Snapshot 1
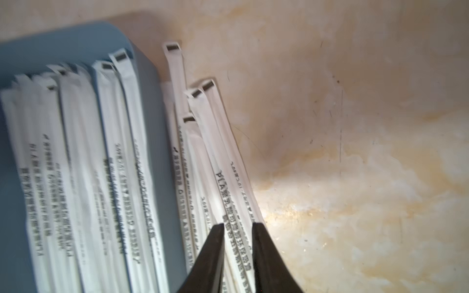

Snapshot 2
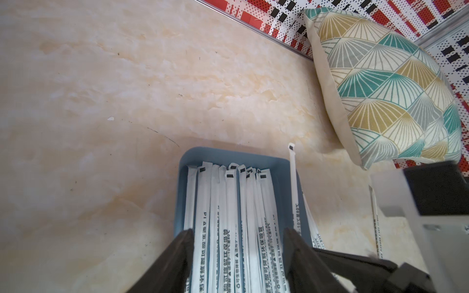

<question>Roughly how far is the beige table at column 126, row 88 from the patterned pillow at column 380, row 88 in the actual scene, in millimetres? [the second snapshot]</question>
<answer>452</answer>
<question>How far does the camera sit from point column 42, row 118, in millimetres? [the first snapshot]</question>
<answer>160</answer>
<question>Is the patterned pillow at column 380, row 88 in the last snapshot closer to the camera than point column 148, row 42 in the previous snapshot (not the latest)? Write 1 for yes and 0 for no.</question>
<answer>0</answer>
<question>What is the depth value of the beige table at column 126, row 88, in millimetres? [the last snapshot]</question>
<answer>224</answer>
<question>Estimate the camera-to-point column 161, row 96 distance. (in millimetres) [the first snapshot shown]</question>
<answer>151</answer>
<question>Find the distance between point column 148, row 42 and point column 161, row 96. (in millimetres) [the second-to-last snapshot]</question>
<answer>50</answer>
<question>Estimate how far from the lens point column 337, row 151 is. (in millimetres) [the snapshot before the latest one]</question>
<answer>143</answer>
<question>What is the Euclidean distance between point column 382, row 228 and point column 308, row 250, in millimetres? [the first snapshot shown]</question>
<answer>65</answer>
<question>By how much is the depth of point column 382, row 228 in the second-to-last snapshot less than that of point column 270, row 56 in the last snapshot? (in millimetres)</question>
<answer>288</answer>
